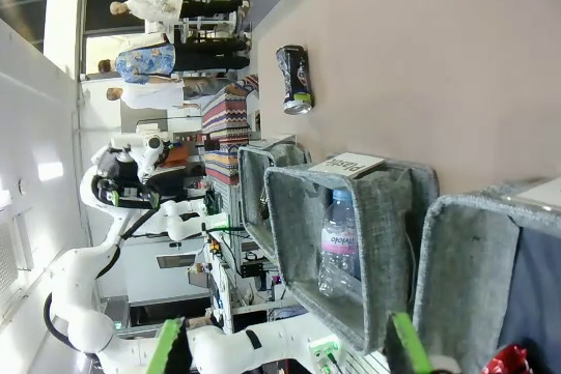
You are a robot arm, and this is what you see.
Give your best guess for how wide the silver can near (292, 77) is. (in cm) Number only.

4.8

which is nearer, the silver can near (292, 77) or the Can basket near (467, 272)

Can basket

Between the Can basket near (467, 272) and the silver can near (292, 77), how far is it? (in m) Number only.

0.494

